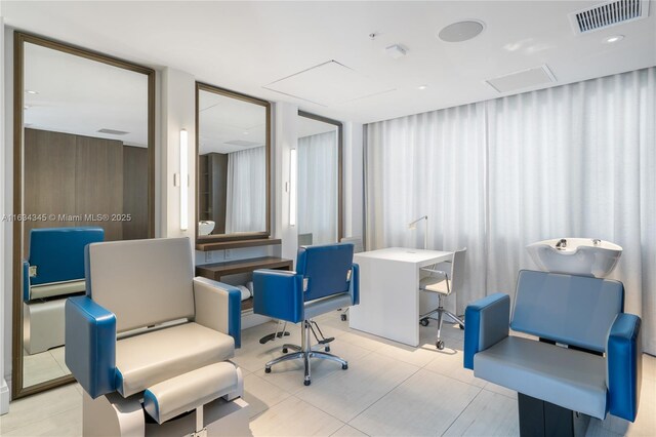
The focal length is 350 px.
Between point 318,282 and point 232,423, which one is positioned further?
point 318,282

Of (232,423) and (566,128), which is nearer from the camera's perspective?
(232,423)

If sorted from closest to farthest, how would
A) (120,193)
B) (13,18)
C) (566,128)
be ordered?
(13,18), (120,193), (566,128)

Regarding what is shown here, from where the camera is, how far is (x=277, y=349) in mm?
3098

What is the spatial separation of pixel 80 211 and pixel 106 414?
1.54m

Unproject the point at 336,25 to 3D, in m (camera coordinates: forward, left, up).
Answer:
(2.25, -0.06, 1.23)

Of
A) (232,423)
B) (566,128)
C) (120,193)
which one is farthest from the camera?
(566,128)

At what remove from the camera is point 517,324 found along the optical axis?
6.91ft

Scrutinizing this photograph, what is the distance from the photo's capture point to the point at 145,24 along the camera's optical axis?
222 cm

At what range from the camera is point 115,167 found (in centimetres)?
277

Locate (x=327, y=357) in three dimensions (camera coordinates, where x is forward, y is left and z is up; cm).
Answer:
(273, 0, -107)

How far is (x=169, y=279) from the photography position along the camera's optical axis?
7.24 ft

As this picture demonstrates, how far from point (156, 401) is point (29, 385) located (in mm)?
1540

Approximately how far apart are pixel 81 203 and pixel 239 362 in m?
1.69

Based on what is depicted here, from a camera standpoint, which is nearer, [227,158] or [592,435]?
[592,435]

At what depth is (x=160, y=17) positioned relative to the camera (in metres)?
2.15

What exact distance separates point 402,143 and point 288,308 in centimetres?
290

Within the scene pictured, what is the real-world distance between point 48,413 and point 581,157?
14.9ft

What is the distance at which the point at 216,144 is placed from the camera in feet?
11.3

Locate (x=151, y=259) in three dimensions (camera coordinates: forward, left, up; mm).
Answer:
(2162, 1085, -248)

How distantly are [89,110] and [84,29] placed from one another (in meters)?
0.61

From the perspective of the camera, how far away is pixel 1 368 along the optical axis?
212cm

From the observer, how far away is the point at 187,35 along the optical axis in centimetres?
236
